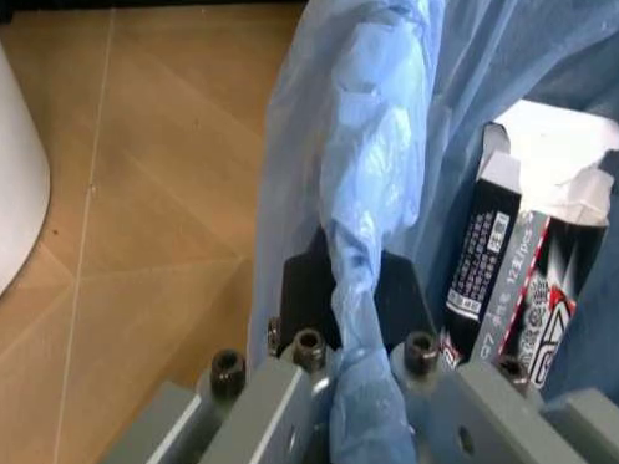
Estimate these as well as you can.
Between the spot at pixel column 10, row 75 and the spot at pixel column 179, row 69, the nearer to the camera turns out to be the spot at pixel column 10, row 75.
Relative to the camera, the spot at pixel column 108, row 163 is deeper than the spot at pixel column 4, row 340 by 13 cm.
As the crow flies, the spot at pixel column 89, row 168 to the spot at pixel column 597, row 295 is 60 cm.
